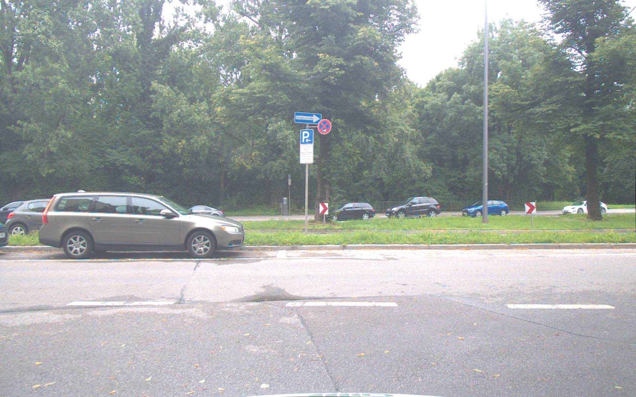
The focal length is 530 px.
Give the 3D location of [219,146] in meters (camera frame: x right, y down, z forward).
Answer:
(-9.17, -4.13, 47.09)

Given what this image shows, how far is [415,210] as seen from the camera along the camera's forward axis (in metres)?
44.9

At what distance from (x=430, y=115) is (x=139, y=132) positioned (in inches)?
1172

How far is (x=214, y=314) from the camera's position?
6.94 m

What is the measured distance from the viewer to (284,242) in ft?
49.1

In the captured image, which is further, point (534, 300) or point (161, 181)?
point (161, 181)

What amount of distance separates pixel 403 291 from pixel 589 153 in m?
26.2

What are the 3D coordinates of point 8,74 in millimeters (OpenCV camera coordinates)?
(-26174, -9624, 44531)

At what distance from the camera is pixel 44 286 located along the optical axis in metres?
9.12

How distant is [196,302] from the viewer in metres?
7.79

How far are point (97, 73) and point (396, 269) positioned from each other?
3905cm

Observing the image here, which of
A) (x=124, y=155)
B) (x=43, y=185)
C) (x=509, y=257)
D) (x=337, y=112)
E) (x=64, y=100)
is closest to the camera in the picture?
(x=509, y=257)

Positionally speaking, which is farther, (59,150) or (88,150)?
(88,150)

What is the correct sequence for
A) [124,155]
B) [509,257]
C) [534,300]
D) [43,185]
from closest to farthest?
[534,300]
[509,257]
[43,185]
[124,155]

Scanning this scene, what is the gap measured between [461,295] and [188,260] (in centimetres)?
705

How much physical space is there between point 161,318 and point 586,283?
7365mm

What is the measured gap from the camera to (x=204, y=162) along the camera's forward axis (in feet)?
172

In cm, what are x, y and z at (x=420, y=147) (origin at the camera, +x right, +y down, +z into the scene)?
(1001, -473, 5516)

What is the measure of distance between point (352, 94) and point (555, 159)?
38.4 m

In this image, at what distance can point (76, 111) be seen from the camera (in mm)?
42686

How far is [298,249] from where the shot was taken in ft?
48.1

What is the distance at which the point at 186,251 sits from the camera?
12.7 meters
